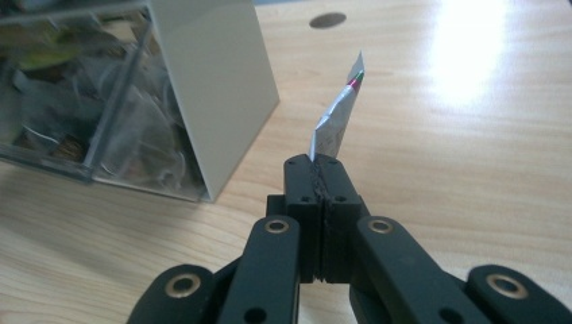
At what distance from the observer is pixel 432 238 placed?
165 mm

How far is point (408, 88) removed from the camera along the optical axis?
0.256 meters

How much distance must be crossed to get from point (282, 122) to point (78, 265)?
0.190 metres

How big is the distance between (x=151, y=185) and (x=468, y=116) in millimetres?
227

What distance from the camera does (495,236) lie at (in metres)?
0.158

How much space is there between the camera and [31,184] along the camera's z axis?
28.6 centimetres

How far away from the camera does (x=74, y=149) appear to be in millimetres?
181

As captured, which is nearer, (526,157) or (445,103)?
(526,157)

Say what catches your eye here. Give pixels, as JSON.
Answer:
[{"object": "small sachet", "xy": [337, 115]}]

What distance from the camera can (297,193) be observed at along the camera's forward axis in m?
0.086

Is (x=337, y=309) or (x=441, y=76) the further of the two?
(x=441, y=76)

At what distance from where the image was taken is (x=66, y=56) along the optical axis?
23.0cm

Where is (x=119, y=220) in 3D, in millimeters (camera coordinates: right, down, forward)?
(-129, 46, 227)

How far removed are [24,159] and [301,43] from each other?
295 millimetres

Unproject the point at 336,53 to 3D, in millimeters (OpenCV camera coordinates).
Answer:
(57, -121, 326)

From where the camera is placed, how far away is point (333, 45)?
1.117 feet

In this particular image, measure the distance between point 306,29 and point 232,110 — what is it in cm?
22.7

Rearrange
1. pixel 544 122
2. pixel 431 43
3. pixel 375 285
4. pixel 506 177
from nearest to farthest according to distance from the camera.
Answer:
pixel 375 285 < pixel 506 177 < pixel 544 122 < pixel 431 43
